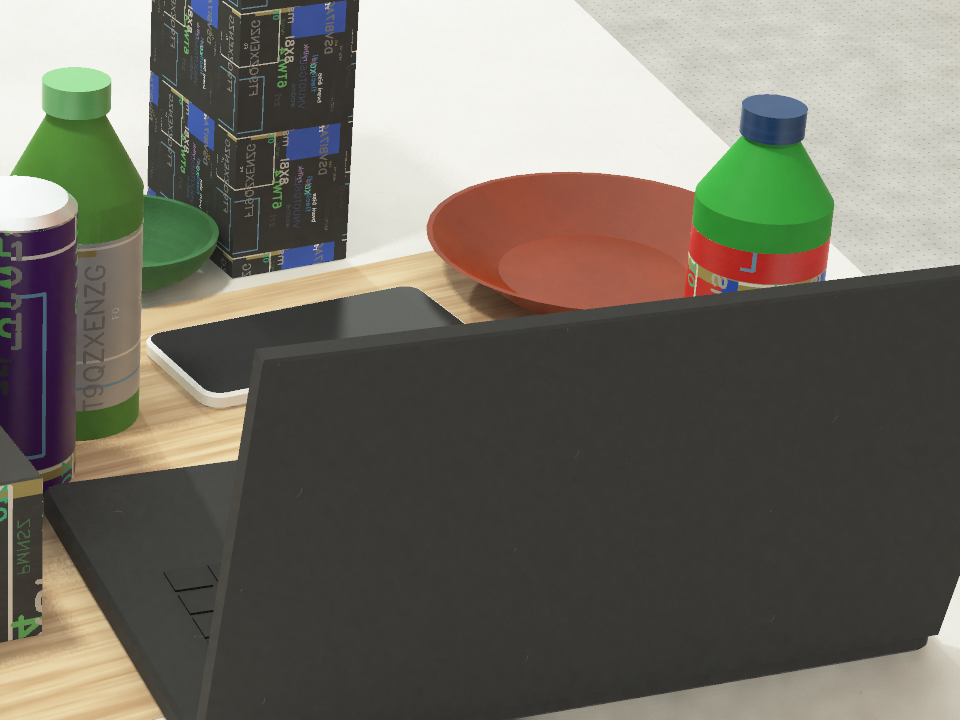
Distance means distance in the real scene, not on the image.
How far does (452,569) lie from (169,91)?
1.708 ft

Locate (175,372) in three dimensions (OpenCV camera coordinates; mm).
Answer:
(-141, 6, 1491)

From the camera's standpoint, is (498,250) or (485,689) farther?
(498,250)

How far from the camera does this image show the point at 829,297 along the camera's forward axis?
1154mm

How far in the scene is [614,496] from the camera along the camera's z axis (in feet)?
3.881

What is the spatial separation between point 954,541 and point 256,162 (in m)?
0.459

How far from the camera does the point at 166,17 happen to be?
1.616 m

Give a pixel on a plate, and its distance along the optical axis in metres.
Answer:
(568, 239), 1.664 metres

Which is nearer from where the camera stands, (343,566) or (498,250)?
(343,566)

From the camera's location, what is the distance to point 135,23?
75.71 inches

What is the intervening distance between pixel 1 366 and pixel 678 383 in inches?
13.09

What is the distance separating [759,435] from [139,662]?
0.262 meters

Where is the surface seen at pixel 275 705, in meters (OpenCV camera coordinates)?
(-0.076, 0.128, 1.191)

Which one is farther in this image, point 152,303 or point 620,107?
point 620,107

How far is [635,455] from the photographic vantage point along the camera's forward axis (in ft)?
3.846

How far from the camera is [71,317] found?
1.356 m

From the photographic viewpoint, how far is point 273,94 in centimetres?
157.0

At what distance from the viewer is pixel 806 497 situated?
4.018 ft
